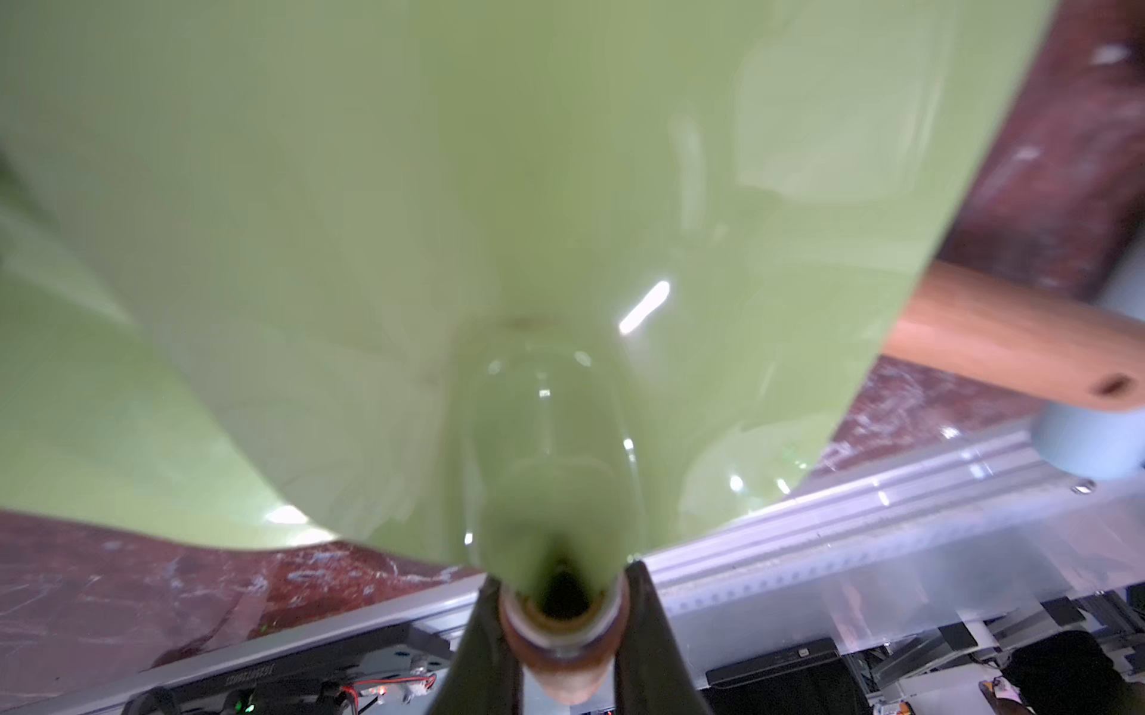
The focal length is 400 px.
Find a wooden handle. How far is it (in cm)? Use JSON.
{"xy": [1003, 333], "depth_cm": 8.6}
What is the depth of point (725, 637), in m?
0.361
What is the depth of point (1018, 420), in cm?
16.7
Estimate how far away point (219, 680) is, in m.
0.236
